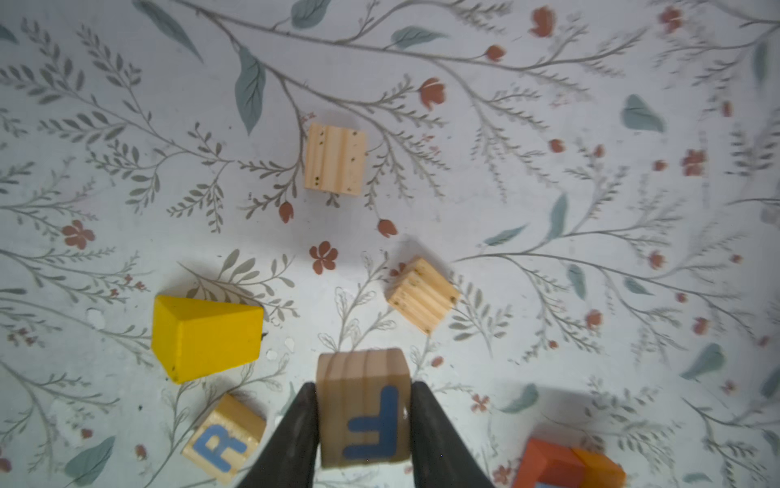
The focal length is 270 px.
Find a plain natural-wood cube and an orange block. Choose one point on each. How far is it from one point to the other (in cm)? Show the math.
Plain natural-wood cube: at (337, 144), depth ≈ 13.8 cm
Orange block: at (551, 465), depth ≈ 16.2 cm
Gap in the image plane ≈ 21.0 cm
Depth gap = 16.2 - 13.8 = 2.4 cm
Distance = √(gap in the image plane² + depth gap²) = √(21.0² + 2.4²) = 21.1 cm
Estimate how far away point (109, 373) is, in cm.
15.1
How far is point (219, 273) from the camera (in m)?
0.152
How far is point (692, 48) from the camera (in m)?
0.165
